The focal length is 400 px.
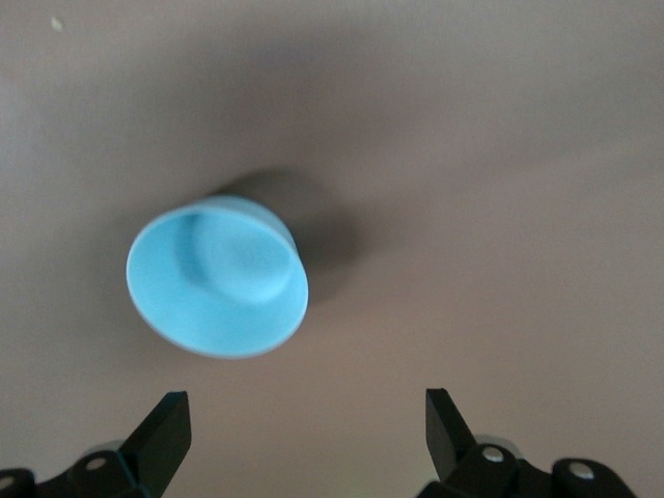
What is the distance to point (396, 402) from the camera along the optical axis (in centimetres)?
38.3

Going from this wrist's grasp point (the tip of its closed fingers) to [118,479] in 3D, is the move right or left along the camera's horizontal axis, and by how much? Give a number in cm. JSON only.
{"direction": "left", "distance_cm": 4.1}

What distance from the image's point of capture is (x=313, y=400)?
1.261 ft

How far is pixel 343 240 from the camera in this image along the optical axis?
0.298 m

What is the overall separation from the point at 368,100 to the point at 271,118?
0.206ft

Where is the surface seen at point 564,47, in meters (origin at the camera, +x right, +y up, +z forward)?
(0.134, 0.119, 0.232)

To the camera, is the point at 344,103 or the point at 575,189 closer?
the point at 344,103

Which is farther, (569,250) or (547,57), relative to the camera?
(569,250)

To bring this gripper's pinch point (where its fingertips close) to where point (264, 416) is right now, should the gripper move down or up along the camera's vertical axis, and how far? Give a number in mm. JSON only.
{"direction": "down", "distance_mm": 105}

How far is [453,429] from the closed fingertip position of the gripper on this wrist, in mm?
65

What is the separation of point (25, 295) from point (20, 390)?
0.124 metres

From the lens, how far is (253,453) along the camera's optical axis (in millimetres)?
425

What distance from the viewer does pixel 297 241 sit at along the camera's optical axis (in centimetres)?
29.9

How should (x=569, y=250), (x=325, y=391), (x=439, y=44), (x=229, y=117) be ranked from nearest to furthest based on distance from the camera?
(x=439, y=44) < (x=229, y=117) < (x=569, y=250) < (x=325, y=391)

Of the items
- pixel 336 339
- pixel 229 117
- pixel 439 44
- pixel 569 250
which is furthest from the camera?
pixel 336 339

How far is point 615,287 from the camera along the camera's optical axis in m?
0.315

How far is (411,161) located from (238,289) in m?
0.164

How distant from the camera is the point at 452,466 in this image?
11.3cm

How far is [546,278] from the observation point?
0.311 meters

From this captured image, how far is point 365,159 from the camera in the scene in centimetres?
26.7

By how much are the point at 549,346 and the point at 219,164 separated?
30.8 centimetres

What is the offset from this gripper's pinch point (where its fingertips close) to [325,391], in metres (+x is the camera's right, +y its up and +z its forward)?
(0.002, -0.073, 0.214)

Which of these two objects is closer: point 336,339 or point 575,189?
point 575,189

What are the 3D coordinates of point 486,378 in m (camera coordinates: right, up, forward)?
(0.139, -0.117, 0.366)

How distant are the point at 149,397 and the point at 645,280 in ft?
1.460

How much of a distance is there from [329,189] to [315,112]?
5.2 centimetres

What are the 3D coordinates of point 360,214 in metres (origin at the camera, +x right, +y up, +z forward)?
(0.018, 0.026, 0.287)
